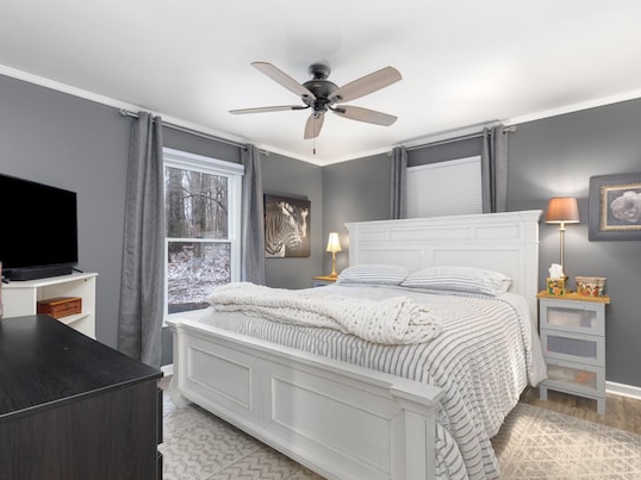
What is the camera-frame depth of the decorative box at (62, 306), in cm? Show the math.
Edge pixels: (36, 308), (82, 307)
Actual size across the line of sight: about 31.3 cm
Apparent size = sqrt((82 - 36)^2 + (308 - 307)^2) = 46 px
Focal length: about 350 px
Distance = focal length * actual size / apparent size = 350 * 31.3 / 46 = 238.2 cm
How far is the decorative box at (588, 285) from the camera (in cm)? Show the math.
Edge pixels: (575, 286), (605, 287)
Actual size across the line of sight: about 24.2 cm
Apparent size = sqrt((605 - 575)^2 + (287 - 286)^2) = 30 px
Distance = focal length * actual size / apparent size = 350 * 24.2 / 30 = 282.3 cm
